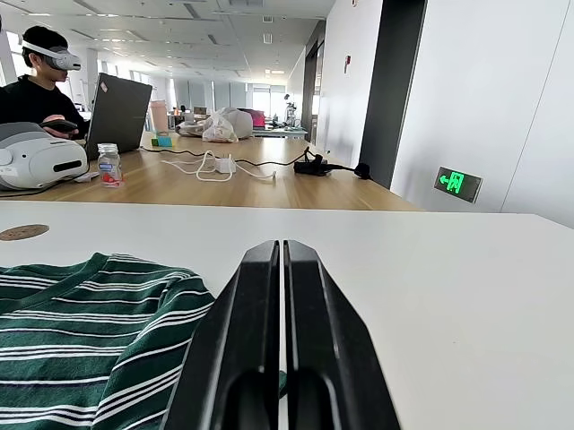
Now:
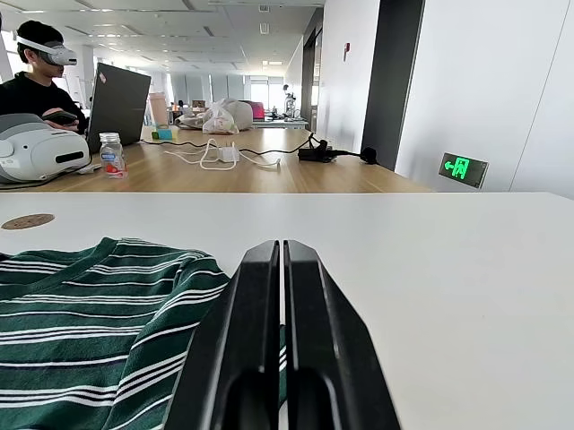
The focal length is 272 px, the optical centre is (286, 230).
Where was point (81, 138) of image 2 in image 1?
[79, 147]
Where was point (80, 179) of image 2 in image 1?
[77, 188]
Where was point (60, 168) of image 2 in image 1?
[58, 177]
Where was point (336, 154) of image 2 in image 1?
[331, 168]
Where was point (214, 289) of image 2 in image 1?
[199, 309]
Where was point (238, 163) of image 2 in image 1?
[234, 174]
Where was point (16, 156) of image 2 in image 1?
[14, 164]
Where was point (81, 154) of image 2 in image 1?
[79, 163]
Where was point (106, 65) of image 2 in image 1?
[108, 75]
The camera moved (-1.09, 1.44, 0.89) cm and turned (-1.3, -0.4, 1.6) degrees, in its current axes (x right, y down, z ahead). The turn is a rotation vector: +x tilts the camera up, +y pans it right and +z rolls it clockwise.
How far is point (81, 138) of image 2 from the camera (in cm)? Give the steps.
In image 1: (79, 147)
Lens distortion: small
Without the rotation = (79, 147) rotated by (1.3, 0.4, -1.6) degrees = (78, 146)
Disparity in y = 146 − 138 = 8 px, too small to triangulate
Depth ≈ 54.3 cm
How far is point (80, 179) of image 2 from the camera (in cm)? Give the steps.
In image 1: (77, 188)
Lens distortion: small
Without the rotation = (77, 188) rotated by (1.3, 0.4, -1.6) degrees = (78, 188)
Disparity in y = 188 − 179 = 9 px, too small to triangulate
Depth ≈ 50.3 cm
